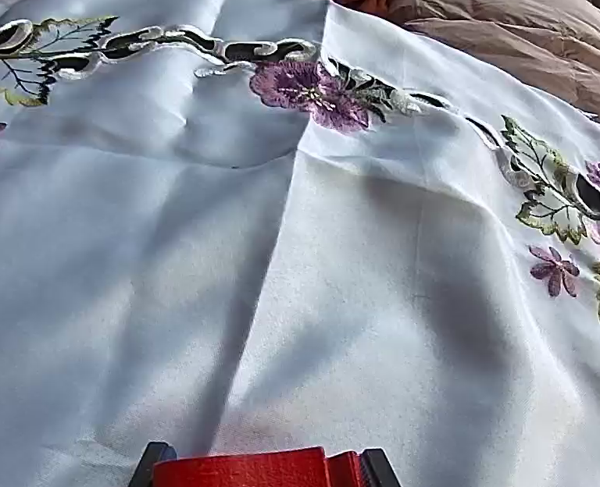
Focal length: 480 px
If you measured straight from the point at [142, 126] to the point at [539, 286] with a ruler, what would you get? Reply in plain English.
From the point at [142, 126] to the point at [539, 286] it is 0.177 meters.

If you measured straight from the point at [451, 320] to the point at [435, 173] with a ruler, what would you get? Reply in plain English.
From the point at [451, 320] to the point at [435, 173] it is 0.068 meters.

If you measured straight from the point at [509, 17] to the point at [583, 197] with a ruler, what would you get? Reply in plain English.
From the point at [509, 17] to the point at [583, 197] it is 0.288 meters.

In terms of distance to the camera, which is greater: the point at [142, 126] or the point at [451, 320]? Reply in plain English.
As for the point at [142, 126] and the point at [451, 320], the farther away is the point at [142, 126].

